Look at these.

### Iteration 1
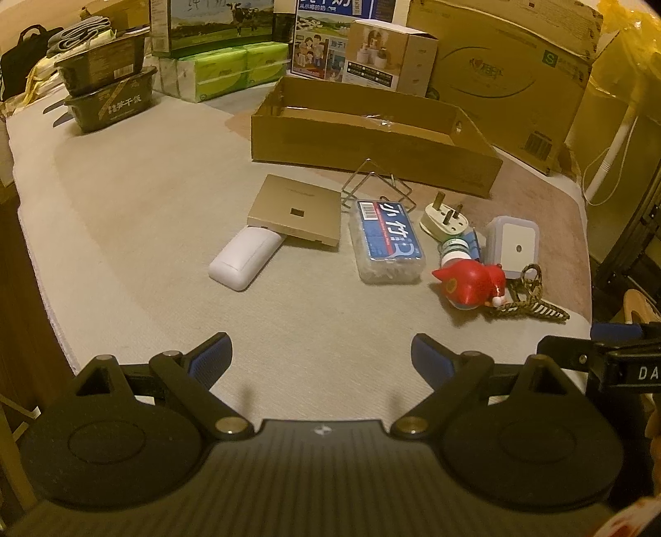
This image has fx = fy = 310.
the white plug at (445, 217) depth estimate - 13 inches

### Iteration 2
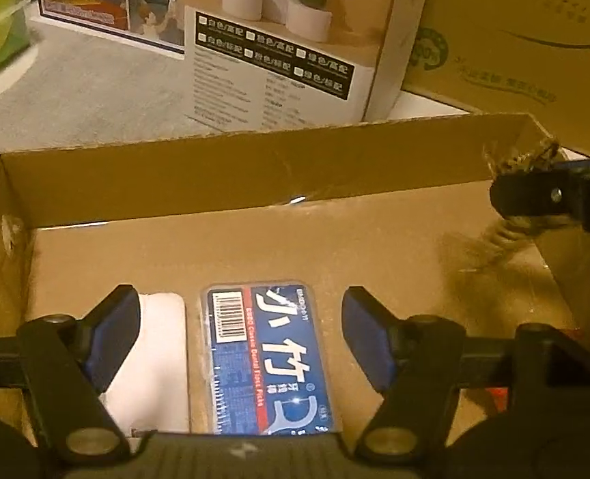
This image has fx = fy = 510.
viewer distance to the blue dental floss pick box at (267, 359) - 9 inches
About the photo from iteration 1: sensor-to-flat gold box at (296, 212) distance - 12 inches
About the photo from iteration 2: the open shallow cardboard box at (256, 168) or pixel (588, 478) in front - Pixel (588, 478)

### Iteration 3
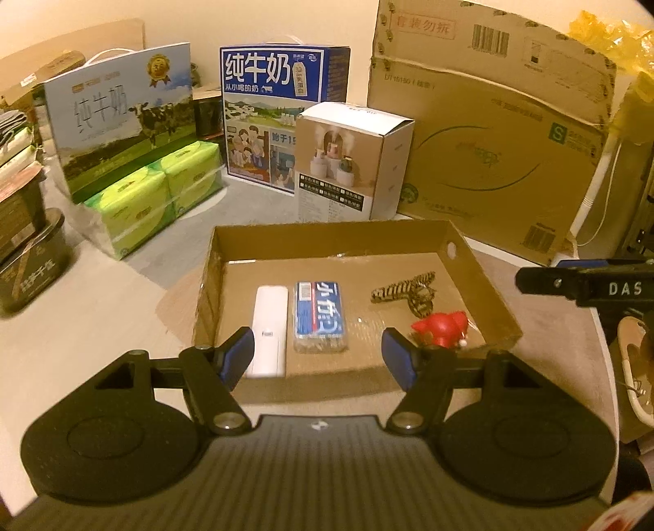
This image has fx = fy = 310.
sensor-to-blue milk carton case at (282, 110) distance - 19 inches
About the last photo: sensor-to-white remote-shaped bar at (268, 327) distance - 13 inches
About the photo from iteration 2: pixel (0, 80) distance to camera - 14 inches
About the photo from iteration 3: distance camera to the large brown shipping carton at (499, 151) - 15 inches
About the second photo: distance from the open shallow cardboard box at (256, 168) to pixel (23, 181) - 5 inches
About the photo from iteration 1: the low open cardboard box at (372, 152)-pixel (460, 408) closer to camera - Pixel (460, 408)
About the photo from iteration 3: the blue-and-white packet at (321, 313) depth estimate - 13 inches
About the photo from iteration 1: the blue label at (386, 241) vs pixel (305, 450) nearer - Pixel (305, 450)
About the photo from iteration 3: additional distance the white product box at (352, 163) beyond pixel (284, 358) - 3 inches
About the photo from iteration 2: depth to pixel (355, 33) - 10 inches
